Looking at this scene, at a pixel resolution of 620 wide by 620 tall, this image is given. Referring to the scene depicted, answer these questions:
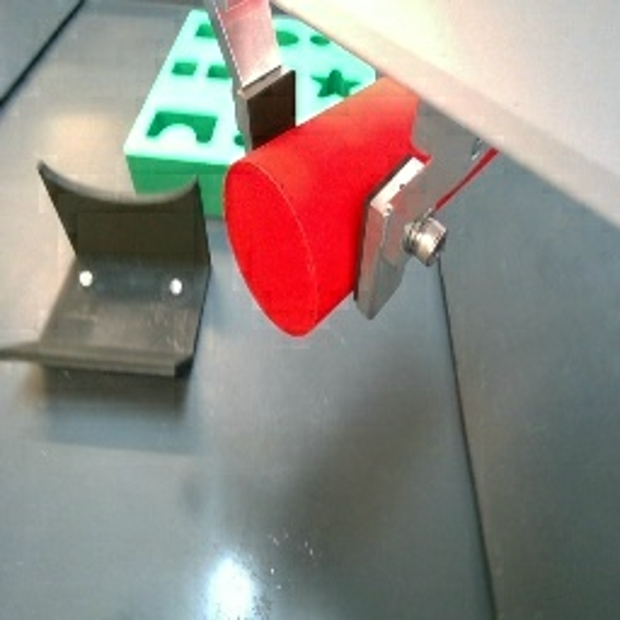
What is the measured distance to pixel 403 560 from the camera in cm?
23.3

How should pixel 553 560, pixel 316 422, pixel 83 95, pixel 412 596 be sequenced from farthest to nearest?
pixel 83 95 > pixel 316 422 > pixel 412 596 > pixel 553 560

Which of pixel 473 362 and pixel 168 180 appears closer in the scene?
pixel 473 362

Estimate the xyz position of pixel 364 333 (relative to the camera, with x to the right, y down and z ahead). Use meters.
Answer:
(0.051, 0.014, 0.313)

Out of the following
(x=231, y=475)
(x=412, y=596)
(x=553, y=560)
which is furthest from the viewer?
(x=231, y=475)

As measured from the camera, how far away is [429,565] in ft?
0.763

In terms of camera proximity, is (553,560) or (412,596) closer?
(553,560)

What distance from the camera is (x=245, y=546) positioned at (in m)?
0.233

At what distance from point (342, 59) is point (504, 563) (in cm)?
39.6

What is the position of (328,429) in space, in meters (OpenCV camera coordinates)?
(0.018, 0.065, 0.272)

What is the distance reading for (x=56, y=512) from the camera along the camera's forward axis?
0.237 metres

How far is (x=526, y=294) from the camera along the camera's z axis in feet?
0.887

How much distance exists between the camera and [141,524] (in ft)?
0.774

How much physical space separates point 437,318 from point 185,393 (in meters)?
0.211

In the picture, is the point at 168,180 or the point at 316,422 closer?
the point at 316,422

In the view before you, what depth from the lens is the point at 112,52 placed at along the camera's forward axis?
0.514 m

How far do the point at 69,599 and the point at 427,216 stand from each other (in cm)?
24.7

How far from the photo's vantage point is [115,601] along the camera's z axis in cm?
21.6

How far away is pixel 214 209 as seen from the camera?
362 millimetres

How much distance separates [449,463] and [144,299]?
9.99 inches

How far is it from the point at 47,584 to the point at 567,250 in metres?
0.367

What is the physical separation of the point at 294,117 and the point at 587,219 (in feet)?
0.734

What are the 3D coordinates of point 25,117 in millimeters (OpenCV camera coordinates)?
(-322, -168, 434)
